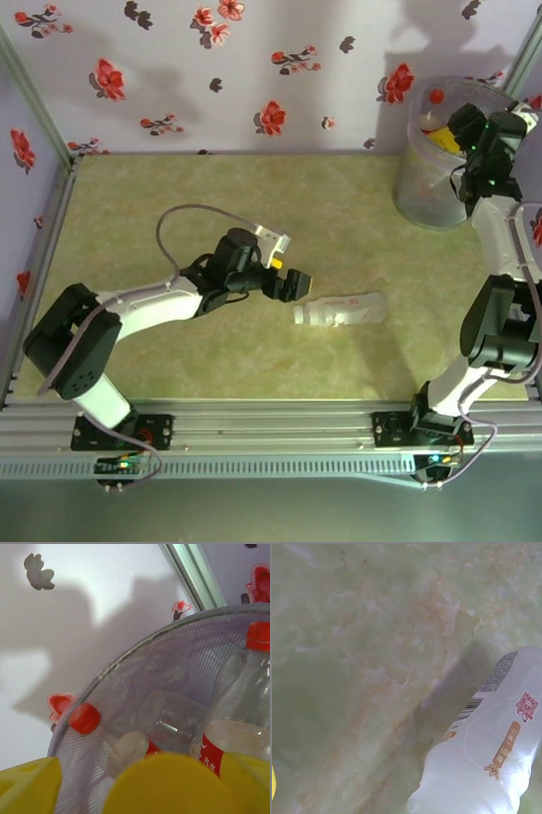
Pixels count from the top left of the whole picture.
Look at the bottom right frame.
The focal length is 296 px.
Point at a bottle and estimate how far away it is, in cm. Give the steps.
Location: (498, 753)
Opposite edges: (444, 735), (529, 773)
Apparent size = √((529 - 444)² + (773 - 735)²) = 93 px
Real size ≈ 6.0 cm
Distance = focal length × real size / apparent size = 296 × 6.0 / 93 = 19.1 cm
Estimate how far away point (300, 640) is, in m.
0.228
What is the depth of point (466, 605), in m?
0.337
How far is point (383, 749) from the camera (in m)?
0.219
